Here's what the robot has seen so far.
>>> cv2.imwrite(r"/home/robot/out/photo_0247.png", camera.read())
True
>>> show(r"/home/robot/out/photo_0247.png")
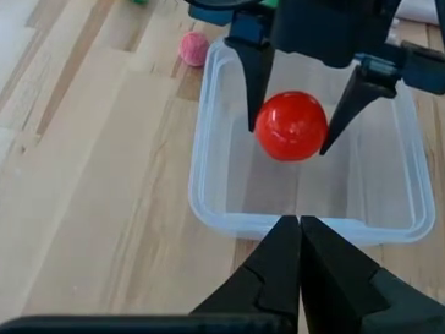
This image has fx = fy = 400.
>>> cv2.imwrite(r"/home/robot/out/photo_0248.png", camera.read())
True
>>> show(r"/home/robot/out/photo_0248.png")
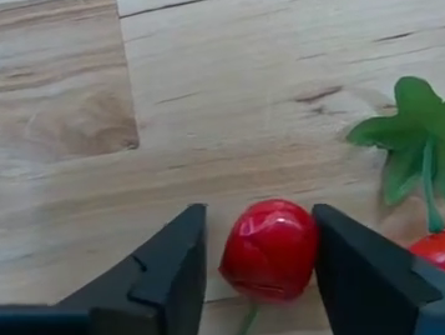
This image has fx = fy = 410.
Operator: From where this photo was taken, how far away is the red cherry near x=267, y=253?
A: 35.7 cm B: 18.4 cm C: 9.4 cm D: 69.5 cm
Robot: C
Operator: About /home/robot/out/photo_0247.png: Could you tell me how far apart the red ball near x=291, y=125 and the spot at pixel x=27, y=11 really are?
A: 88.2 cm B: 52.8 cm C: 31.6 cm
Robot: C
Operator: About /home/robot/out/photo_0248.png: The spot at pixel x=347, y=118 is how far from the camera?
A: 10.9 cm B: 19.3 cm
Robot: A
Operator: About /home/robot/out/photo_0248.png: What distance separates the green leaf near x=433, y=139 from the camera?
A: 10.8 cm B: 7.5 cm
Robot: A
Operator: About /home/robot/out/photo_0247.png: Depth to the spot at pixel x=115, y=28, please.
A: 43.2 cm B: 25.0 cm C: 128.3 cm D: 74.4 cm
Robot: A
